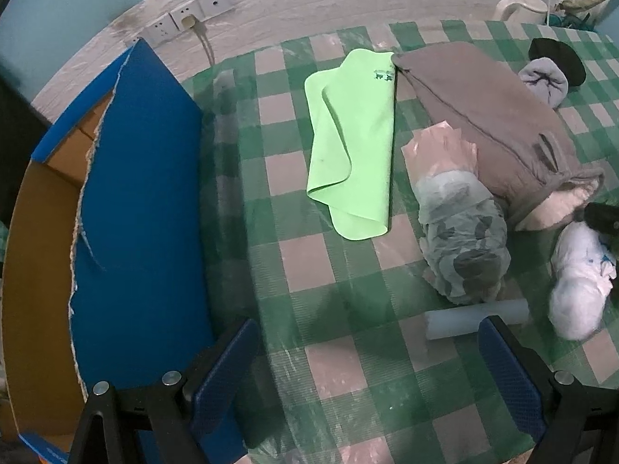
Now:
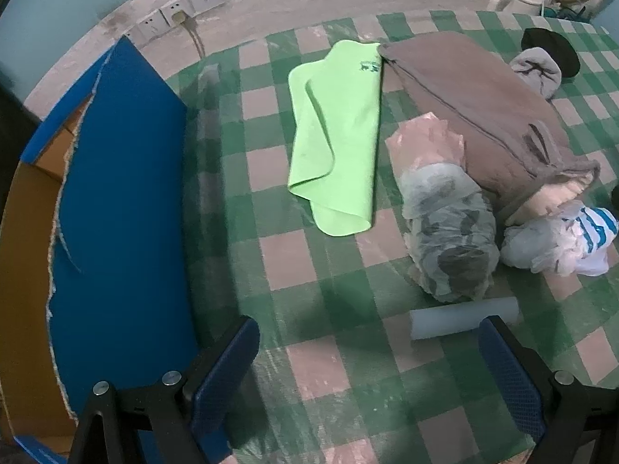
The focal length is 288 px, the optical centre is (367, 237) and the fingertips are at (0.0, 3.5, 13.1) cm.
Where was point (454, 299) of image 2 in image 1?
[468, 301]
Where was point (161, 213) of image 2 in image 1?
[180, 215]
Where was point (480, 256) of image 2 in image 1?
[493, 260]
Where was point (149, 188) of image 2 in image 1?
[168, 190]
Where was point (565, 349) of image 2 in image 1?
[572, 349]
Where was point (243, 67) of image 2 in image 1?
[259, 72]
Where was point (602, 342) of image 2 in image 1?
[607, 343]
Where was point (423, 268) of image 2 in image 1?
[439, 271]
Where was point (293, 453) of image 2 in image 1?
[310, 451]
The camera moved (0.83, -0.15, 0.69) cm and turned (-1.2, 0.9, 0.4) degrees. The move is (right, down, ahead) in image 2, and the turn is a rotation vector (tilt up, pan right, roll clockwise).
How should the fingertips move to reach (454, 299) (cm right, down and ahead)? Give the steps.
Match in image 1: (468, 301)
Lens distortion: small
With the camera's turn undone = (468, 301) rotated by (1.2, -0.9, -0.4) degrees = (463, 294)
Shift in x = 463 - 454 = 9 px, too small to triangulate
Estimated depth: about 16.4 cm
Right of the camera: about 5.2 cm
Down from the camera: about 3.7 cm
Offset = (right, down, depth) - fingertips = (5.2, 3.7, 16.4) - (0.0, 3.5, 13.1) = (5.2, 0.2, 3.3) cm
Between the fingers? no
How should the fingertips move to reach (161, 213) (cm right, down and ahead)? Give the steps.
Match in image 1: (180, 215)
Lens distortion: too large to triangulate
Estimated depth: about 16.5 cm
Right of the camera: about -14.6 cm
Down from the camera: about -1.7 cm
Offset = (right, down, depth) - fingertips = (-14.6, -1.7, 16.5) - (0.0, 3.5, 13.1) = (-14.6, -5.2, 3.4) cm
Between the fingers? no
